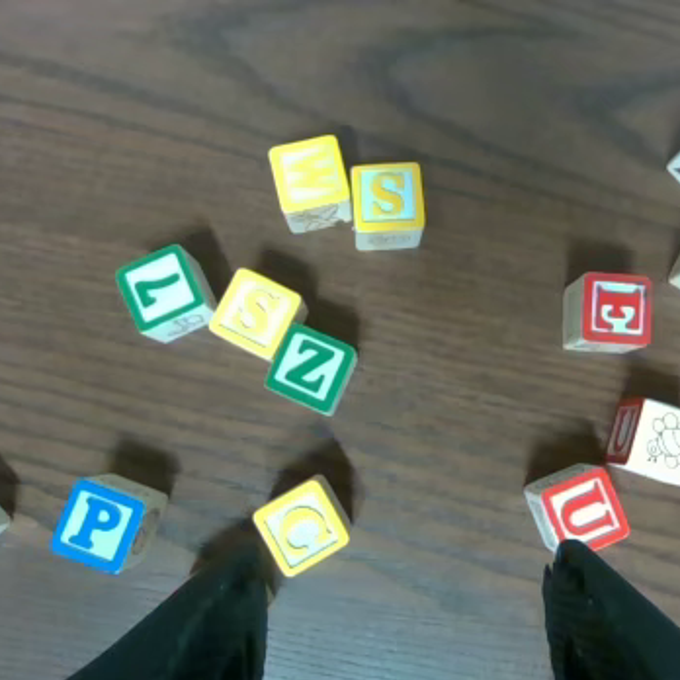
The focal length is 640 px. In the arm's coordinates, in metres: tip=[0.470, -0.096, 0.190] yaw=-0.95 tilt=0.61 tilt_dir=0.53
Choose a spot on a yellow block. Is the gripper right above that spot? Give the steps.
Yellow block: pixel (303, 520)
Spot straight below the gripper: (371, 492)
Error right in the image ~ -0.028 m
Error up in the image ~ -0.010 m
Image right, in the arm's axes = (cos(yaw), sin(yaw)) = (cos(-0.95), sin(-0.95)) = (0.582, -0.813)
Image up, in the arm's axes = (-sin(yaw), cos(yaw)) = (0.813, 0.582)
Move = error right * image right + error up * image up = -0.028 * (0.582, -0.813) + (-0.010) * (0.813, 0.582) = (-0.024, 0.017) m
Goal = tip + move = (0.470, -0.096) + (-0.024, 0.017) = (0.446, -0.079) m
Length of the move = sqrt((-0.024)**2 + 0.017**2) = 0.029 m
Lined up (within 0.02 m)? 0.029 >= 0.02, so no
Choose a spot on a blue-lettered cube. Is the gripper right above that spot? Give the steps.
Blue-lettered cube: pixel (112, 510)
Spot straight below the gripper: (371, 492)
Error right in the image ~ -0.104 m
Error up in the image ~ -0.006 m
Image right, in the arm's axes = (cos(yaw), sin(yaw)) = (cos(-0.95), sin(-0.95)) = (0.582, -0.813)
Image up, in the arm's axes = (-sin(yaw), cos(yaw)) = (0.813, 0.582)
Move = error right * image right + error up * image up = -0.104 * (0.582, -0.813) + (-0.006) * (0.813, 0.582) = (-0.065, 0.081) m
Goal = tip + move = (0.470, -0.096) + (-0.065, 0.081) = (0.405, -0.015) m
Length of the move = sqrt((-0.065)**2 + 0.081**2) = 0.104 m
Lined up (within 0.02 m)? 0.104 >= 0.02, so no
